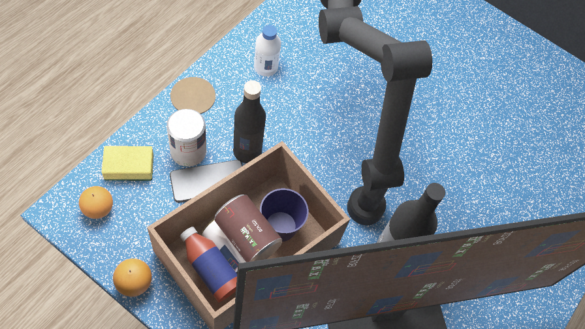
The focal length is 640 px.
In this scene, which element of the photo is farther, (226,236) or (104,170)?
(104,170)

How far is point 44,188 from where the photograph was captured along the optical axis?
7.370 feet

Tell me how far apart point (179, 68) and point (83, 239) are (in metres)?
1.442

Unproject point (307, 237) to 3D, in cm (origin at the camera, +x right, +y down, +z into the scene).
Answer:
(2.9, 14.3, 125.1)

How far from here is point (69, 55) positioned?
2.521m

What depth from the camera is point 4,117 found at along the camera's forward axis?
7.752 ft

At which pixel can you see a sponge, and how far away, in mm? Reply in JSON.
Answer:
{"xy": [127, 163], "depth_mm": 1251}

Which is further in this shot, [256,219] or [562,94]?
[562,94]

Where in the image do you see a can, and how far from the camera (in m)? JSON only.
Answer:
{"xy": [187, 137], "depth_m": 1.206}

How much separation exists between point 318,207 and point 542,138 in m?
0.566

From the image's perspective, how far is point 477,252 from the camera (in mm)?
858

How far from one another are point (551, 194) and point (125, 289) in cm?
89.2

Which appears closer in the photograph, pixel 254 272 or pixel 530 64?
pixel 254 272

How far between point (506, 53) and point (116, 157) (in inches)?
37.04

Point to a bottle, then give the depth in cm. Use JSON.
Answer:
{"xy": [267, 51], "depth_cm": 134.8}

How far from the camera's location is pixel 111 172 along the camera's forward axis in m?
1.239

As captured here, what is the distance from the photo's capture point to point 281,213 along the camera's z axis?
4.150ft

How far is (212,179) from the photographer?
1.283 metres

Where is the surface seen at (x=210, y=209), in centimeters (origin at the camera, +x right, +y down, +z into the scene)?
(-15.7, 8.5, 121.5)

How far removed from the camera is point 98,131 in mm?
2375
